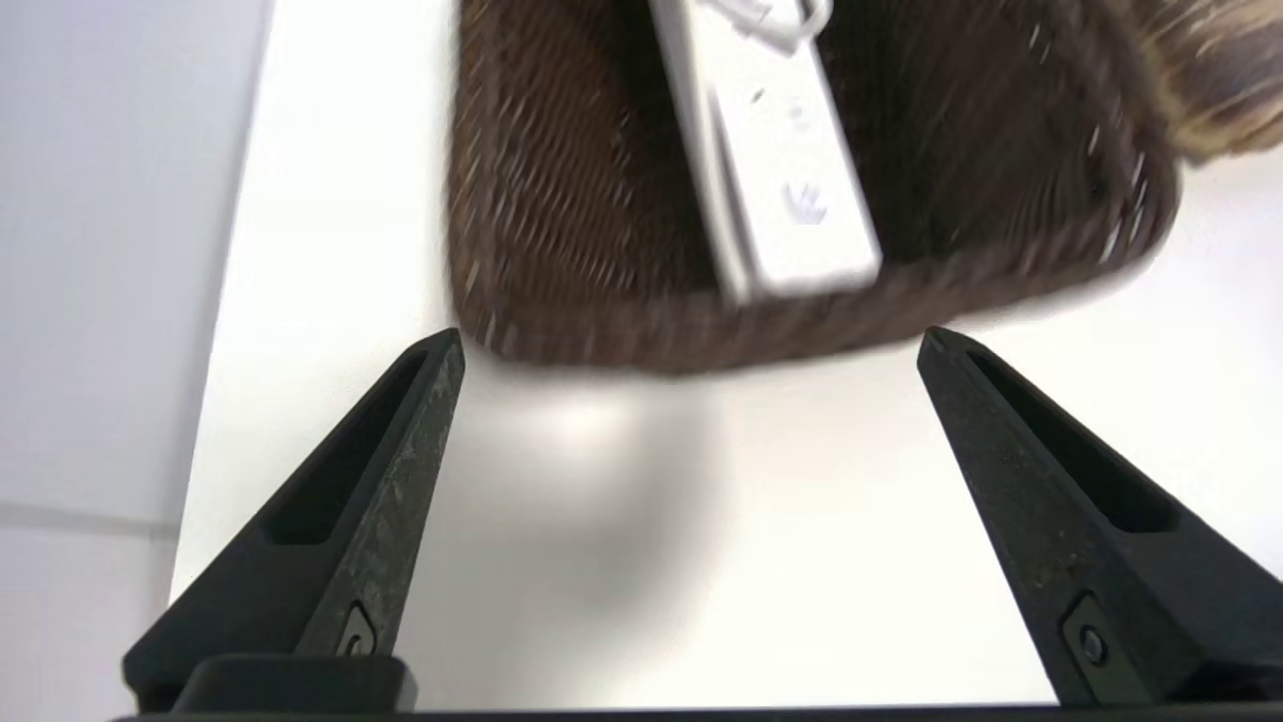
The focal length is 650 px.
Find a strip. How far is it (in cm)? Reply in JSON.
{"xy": [777, 170], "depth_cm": 23.5}
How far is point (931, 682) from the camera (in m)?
0.232
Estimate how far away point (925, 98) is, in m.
0.271
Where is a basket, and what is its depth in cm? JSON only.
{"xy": [561, 202], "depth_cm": 25.9}
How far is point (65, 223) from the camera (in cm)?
29.2
